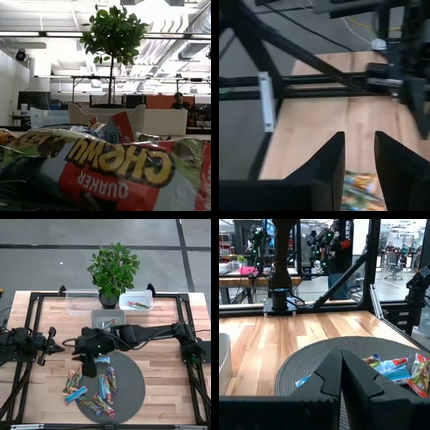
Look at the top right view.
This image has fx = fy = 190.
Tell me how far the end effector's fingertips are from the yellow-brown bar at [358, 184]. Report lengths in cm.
29.6 cm.
